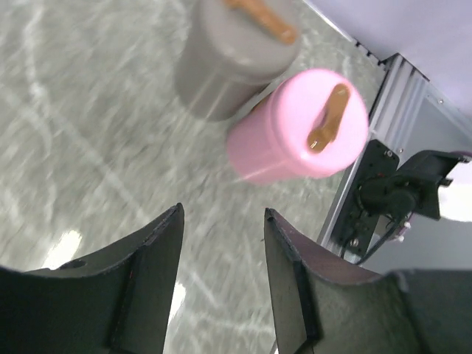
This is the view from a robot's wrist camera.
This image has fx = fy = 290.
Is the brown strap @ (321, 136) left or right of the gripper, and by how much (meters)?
About 0.085 meters to the right.
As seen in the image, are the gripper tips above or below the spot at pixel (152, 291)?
The gripper tips appear above the spot at pixel (152, 291) in the image.
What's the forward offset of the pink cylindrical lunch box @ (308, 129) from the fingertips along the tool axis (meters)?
Still 0.130 meters.
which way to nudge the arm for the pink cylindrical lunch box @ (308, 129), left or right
For the pink cylindrical lunch box @ (308, 129), it's right.
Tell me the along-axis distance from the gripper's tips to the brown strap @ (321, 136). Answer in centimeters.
Roughly 12.2 centimeters ahead of the tips.
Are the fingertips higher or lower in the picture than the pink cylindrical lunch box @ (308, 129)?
The fingertips are lower in the picture.
